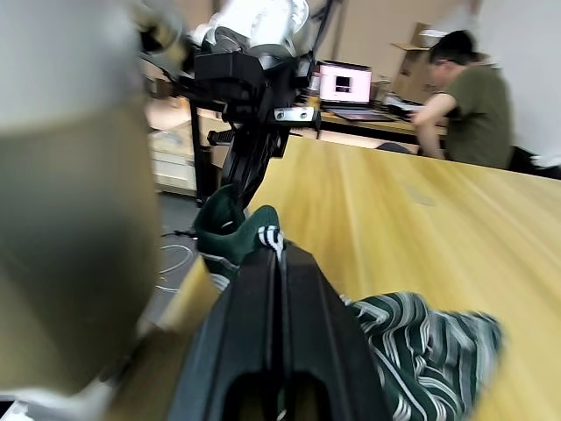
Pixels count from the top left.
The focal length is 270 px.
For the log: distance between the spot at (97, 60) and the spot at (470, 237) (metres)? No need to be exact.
My estimate is 0.59 metres.
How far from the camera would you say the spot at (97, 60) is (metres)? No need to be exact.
0.14 metres.
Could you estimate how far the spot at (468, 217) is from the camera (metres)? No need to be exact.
I'd say 0.57 metres.
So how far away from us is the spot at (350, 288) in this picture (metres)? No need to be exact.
I'd say 0.36 metres.
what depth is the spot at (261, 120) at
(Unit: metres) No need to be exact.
The camera is 0.24 metres from the spot at (261, 120).
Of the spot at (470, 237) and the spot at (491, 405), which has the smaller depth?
The spot at (491, 405) is closer.
